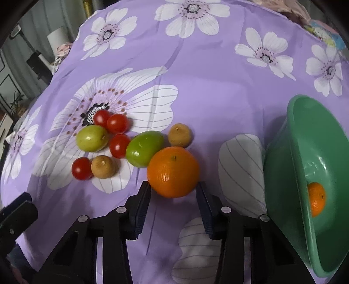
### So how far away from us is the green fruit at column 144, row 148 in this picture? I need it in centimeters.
12.2 cm

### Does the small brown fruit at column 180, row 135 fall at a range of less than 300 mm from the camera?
yes

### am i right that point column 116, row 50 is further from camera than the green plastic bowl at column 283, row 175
yes

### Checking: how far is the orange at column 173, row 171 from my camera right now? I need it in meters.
0.100 m

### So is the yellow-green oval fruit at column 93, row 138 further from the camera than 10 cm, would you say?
yes

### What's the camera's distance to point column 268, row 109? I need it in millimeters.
161 mm

